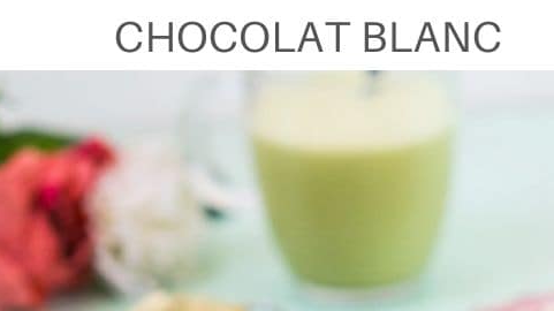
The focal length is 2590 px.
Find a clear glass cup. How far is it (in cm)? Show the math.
Pixel: (353, 169)
Edge pixels: (334, 73), (374, 287)
Apparent size = sqrt((374 - 334)**2 + (287 - 73)**2) = 218 px
Actual size ~ 9.1 cm
Depth = focal length * actual size / apparent size = 2590 * 9.1 / 218 = 108.1 cm
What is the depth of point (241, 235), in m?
1.207
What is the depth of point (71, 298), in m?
1.139
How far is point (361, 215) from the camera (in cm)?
108.6
